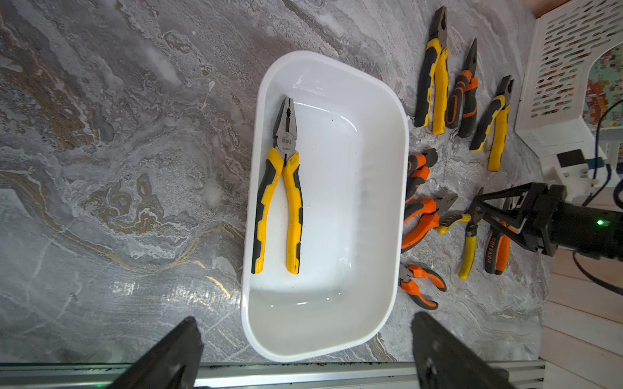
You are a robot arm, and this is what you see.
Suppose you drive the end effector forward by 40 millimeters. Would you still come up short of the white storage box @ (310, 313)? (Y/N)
Y
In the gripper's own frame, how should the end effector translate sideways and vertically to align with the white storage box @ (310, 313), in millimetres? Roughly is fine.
right: 5 millimeters and down: 125 millimeters
